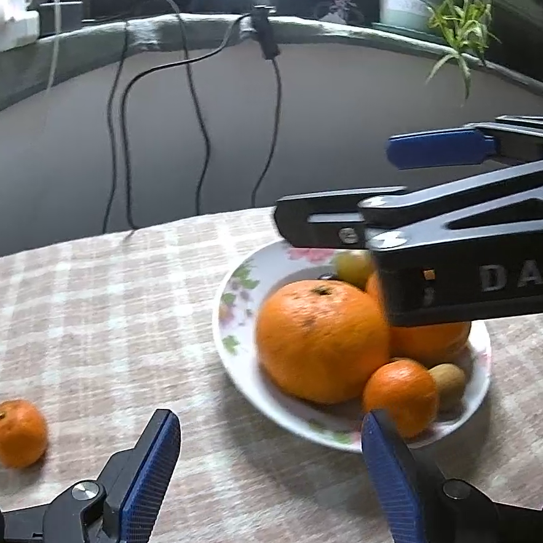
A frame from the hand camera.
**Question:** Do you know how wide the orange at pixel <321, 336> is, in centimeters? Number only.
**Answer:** 6.9

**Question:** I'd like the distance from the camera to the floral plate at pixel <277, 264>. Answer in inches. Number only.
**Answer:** 10.6

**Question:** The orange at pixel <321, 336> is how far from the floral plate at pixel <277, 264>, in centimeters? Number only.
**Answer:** 10.6

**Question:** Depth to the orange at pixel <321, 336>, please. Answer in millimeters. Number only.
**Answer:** 177

